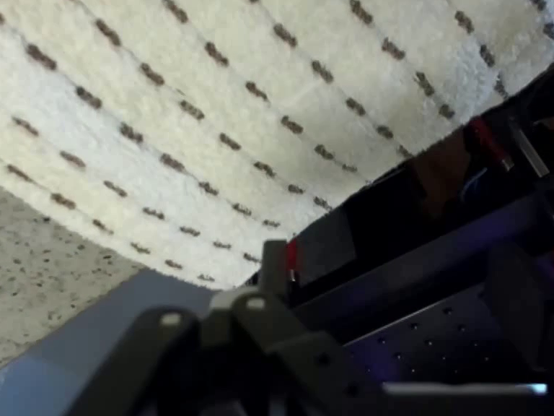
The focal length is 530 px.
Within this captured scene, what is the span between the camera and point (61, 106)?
0.591 feet

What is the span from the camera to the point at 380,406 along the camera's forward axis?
0.265ft

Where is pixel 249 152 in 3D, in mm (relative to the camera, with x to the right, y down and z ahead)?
(-10, -21, 202)

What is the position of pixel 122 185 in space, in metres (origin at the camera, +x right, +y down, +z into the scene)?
(-0.058, -0.009, 0.201)

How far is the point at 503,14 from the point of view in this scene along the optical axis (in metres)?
0.179

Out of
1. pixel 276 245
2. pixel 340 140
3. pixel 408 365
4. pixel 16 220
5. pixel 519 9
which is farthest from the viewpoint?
pixel 408 365

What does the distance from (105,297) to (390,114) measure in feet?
0.569

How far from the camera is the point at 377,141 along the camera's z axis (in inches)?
8.35

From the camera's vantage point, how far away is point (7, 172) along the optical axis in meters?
0.195

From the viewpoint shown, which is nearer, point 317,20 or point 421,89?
point 317,20

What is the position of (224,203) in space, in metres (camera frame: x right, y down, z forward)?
(-0.020, -0.002, 0.207)

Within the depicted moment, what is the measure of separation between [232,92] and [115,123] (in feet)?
0.140

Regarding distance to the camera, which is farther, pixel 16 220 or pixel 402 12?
pixel 16 220

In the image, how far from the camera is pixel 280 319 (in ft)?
0.380

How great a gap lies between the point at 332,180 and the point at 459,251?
0.155 m

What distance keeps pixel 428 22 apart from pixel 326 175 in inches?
2.81

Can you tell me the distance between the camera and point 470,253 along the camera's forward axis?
0.340m

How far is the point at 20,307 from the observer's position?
0.901ft

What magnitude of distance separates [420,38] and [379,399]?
136mm

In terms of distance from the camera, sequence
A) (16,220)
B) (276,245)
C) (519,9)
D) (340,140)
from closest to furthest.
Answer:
(276,245)
(519,9)
(340,140)
(16,220)

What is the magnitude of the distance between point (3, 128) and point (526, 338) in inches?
6.88

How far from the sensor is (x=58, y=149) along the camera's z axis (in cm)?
19.0

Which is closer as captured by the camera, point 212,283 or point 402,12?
point 402,12
